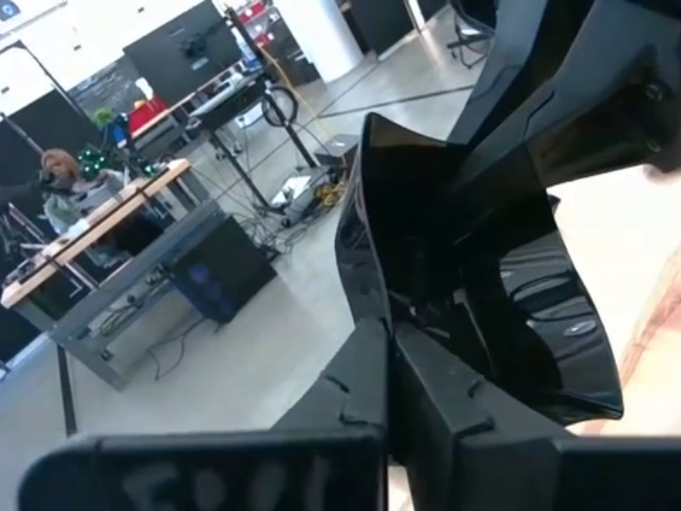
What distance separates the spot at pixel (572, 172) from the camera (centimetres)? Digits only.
14.8
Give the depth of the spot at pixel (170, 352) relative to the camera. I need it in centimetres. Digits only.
285.2
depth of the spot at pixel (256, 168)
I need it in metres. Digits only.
4.367
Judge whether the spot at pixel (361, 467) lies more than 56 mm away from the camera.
no
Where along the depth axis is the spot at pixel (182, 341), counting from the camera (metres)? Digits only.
2.891
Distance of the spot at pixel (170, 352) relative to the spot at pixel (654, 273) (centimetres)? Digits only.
283.1
